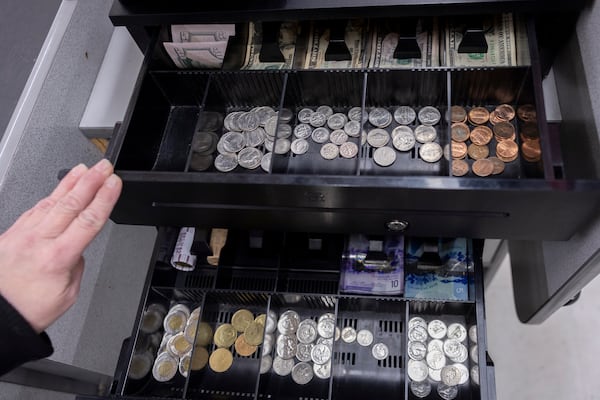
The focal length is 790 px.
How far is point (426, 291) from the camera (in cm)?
79.1
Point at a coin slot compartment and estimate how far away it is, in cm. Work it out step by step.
Location: (415, 99)
Edges: (403, 175), (409, 71)
Apparent span = √((409 − 403)² + (175 − 71)²) = 104 px
Actual span ≈ 10.0 cm
Depth = focal length × actual span ÷ apparent span = 790 × 10.0 ÷ 104 = 76.0 cm
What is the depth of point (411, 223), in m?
0.70
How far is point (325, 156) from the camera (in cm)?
77.3
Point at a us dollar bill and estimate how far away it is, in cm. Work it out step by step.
Location: (494, 42)
Edges: (445, 52), (514, 38)
Apparent span = √((514 − 445)² + (52 − 38)²) = 70 px
Actual span ≈ 6.6 cm
Depth = focal length × actual span ÷ apparent span = 790 × 6.6 ÷ 70 = 74.5 cm
